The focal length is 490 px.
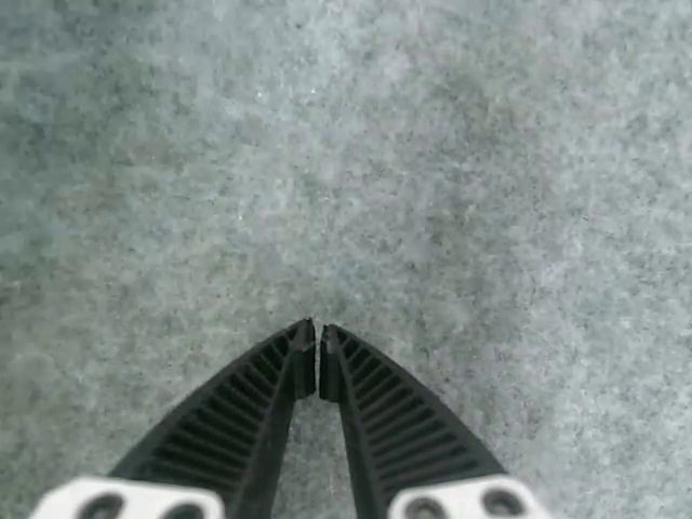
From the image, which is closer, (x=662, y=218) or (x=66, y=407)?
(x=66, y=407)

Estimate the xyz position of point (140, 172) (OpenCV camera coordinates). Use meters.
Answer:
(-0.056, -0.022, 0.126)

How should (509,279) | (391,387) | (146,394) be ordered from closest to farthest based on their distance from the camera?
(391,387)
(146,394)
(509,279)

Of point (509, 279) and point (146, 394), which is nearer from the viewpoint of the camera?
point (146, 394)

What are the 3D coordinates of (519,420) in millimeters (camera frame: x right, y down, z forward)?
(49, 48, 148)

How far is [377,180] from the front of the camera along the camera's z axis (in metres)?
0.139

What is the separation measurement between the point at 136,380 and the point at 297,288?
0.047 metres

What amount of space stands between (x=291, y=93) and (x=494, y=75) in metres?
0.062

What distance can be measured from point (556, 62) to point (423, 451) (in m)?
0.128

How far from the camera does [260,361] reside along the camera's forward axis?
10.8 centimetres

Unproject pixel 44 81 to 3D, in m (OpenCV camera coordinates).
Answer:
(-0.077, -0.044, 0.121)

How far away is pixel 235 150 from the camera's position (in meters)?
0.131

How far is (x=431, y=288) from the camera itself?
14.2 centimetres

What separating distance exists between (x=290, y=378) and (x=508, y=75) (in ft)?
0.363

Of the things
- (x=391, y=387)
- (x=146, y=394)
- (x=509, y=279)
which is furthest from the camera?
(x=509, y=279)

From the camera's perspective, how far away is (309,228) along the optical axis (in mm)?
134

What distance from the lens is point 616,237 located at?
0.157 metres

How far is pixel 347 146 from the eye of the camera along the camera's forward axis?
0.450 ft

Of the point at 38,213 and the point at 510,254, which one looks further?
the point at 510,254

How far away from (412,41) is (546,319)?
92 mm

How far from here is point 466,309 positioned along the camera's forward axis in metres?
0.144

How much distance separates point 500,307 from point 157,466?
0.104 m

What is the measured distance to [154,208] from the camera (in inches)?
4.96
